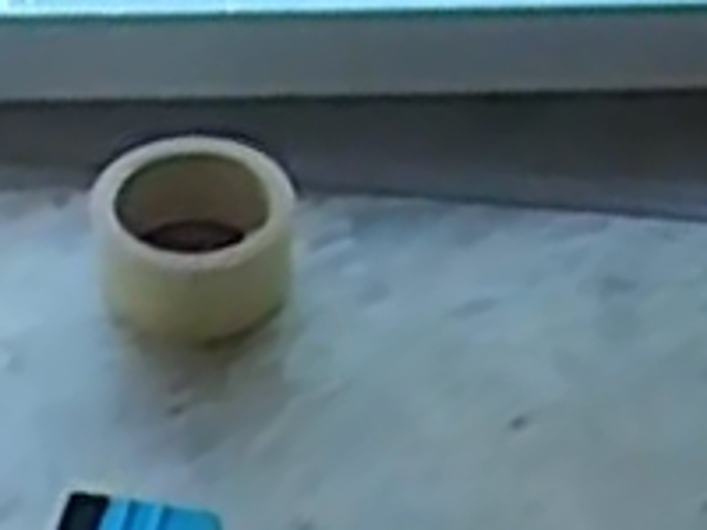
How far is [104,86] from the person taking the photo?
118.8cm

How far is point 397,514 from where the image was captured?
0.993 metres

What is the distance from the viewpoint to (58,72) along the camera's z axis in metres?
1.193

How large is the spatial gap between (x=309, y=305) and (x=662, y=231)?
0.199m

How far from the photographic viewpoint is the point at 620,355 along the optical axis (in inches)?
41.69

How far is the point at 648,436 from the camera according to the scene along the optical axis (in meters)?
1.023

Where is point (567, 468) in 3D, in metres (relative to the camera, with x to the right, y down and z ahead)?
(0.097, 0.093, 1.001)

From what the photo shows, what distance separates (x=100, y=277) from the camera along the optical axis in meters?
1.094

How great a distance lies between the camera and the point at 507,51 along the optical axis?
120.0 centimetres

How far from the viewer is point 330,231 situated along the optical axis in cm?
111.5

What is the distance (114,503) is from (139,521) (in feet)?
0.050

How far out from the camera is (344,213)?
112.0 centimetres

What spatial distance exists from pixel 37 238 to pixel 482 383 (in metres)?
0.238

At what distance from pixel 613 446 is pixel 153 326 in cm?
22.9

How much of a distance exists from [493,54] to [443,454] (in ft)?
0.890

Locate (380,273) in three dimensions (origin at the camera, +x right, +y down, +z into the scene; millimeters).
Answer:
(13, 4, 1101)

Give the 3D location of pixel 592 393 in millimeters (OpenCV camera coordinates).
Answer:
(113, 61, 1041)
